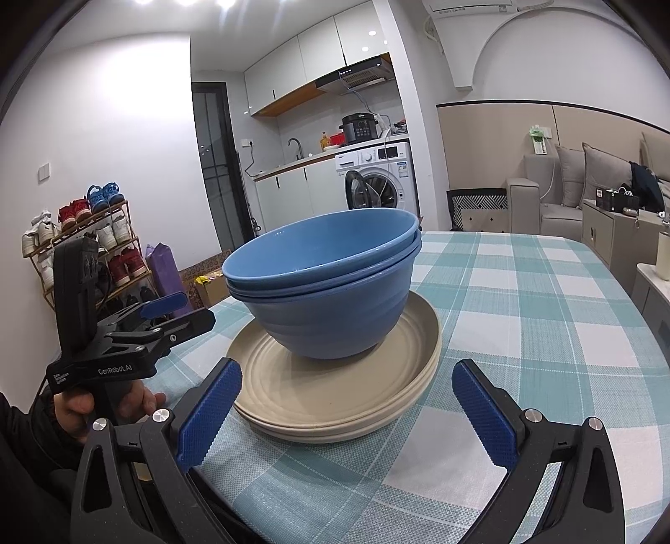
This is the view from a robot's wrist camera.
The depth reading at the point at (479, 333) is 24.4 cm.
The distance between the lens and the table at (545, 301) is 26.0 cm.
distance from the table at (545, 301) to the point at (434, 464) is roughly 25.7 cm
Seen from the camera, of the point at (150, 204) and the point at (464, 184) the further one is the point at (464, 184).
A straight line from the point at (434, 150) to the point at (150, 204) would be 201.1 cm long.
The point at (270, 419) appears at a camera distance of 16.5 cm.
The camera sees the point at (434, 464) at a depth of 13.0 cm.
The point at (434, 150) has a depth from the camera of 159.8 cm.
